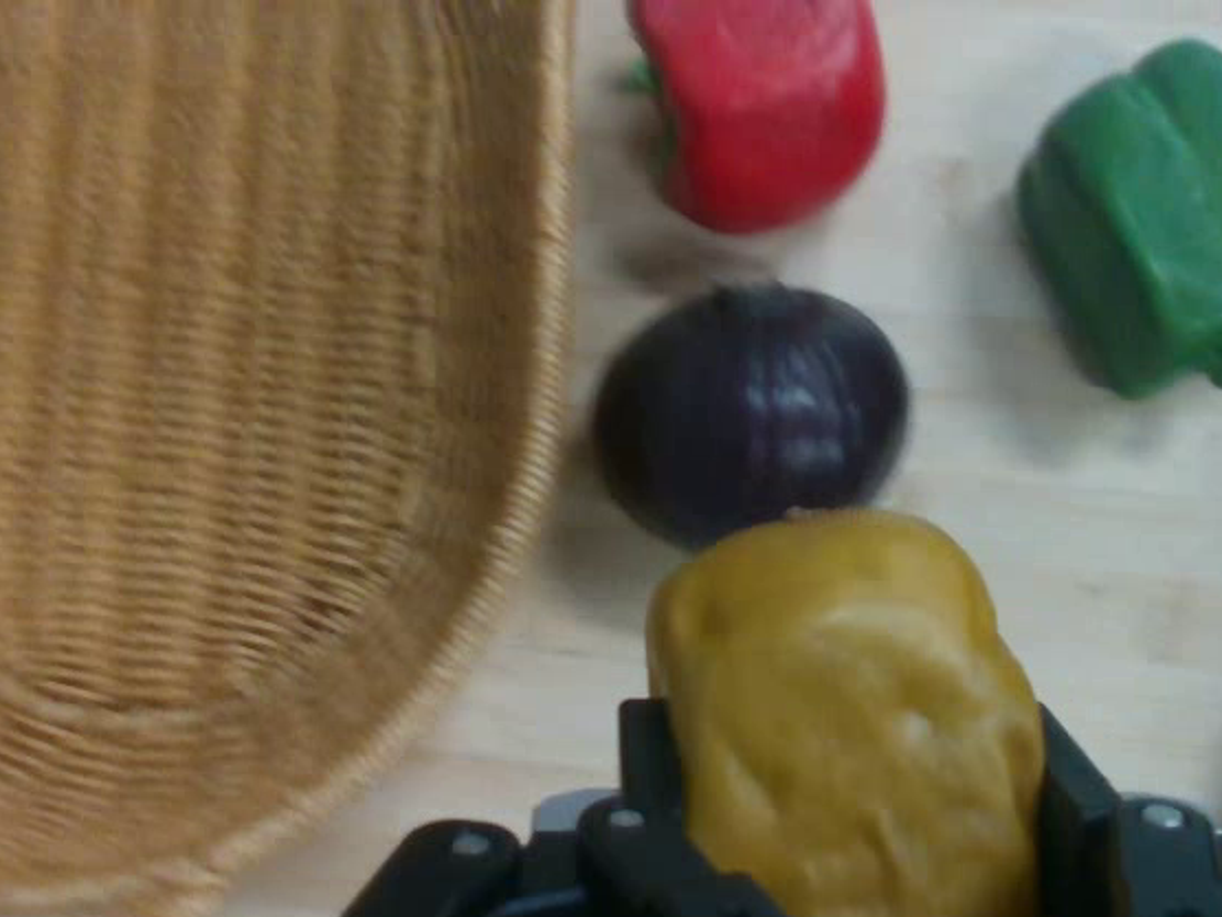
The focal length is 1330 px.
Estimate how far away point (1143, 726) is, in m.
0.363
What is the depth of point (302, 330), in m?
0.394
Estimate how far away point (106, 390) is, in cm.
39.6
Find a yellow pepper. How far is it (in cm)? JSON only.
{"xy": [849, 724], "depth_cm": 15.3}
